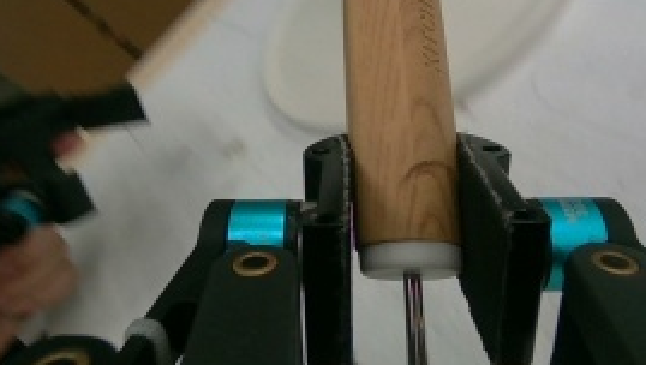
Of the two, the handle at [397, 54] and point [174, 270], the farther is point [174, 270].
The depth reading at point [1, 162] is 27.9 cm.
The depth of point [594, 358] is 6.0 cm.
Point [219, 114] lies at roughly 37.9 cm from the camera.
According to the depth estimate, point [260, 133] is 33.5 cm from the camera.
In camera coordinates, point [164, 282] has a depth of 31.0 cm.
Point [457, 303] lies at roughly 19.8 cm from the camera.
